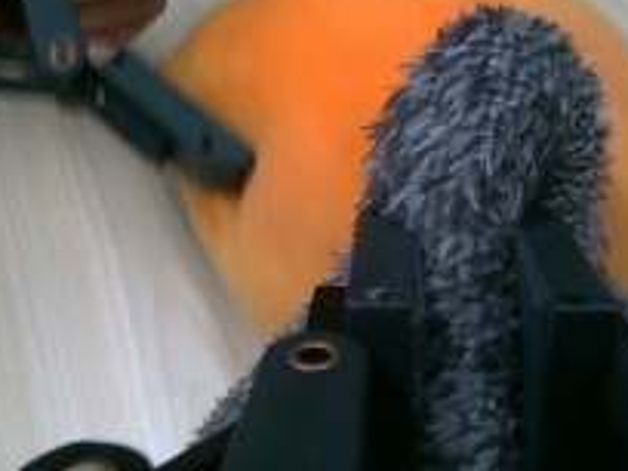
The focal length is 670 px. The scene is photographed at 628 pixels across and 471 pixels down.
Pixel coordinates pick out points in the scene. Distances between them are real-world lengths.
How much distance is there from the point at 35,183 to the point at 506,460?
9.36 inches

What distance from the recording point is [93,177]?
26.6 cm

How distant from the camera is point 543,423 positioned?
7.2cm

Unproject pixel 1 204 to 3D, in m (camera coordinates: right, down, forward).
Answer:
(-0.117, -0.012, 0.266)

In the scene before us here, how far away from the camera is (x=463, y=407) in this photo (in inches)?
3.04

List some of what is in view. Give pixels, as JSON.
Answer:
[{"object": "fuzzy grey cloth", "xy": [491, 140]}]

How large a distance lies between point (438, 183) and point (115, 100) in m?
0.09

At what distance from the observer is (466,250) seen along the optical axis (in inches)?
3.29

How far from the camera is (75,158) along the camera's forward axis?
0.898ft

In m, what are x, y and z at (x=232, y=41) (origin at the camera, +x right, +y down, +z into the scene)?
(-0.018, -0.045, 0.154)

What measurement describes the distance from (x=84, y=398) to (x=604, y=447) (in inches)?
7.00

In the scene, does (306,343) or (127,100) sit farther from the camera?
(127,100)

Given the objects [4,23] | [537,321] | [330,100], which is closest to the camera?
[537,321]

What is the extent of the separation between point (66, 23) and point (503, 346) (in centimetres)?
12.0

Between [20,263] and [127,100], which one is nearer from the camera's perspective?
[127,100]

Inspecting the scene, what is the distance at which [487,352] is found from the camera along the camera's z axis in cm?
7.9

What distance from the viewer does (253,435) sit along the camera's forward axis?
0.193ft

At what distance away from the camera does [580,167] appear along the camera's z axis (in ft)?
0.31
